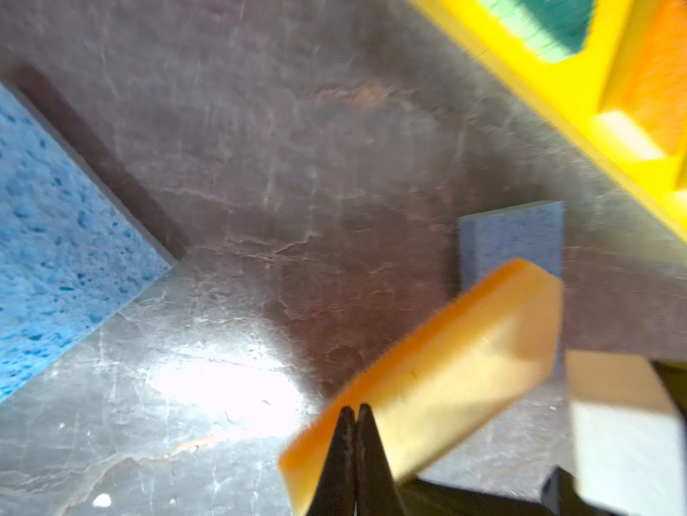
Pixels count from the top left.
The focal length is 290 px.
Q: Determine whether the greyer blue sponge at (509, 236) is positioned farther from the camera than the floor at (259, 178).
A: Yes
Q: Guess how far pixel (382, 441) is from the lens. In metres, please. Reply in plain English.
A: Pixel (382, 441) is at a depth of 0.111 metres.
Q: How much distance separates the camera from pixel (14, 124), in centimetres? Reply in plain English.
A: Relative to the camera, pixel (14, 124) sits at a depth of 9.5 centimetres.
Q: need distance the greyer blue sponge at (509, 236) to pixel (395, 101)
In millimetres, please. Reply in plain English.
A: The straight-line distance between the greyer blue sponge at (509, 236) and pixel (395, 101) is 100 millimetres.
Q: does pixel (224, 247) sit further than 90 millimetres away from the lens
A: Yes
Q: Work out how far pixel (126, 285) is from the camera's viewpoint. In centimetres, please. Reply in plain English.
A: Measured from the camera, pixel (126, 285) is 11.2 centimetres away.
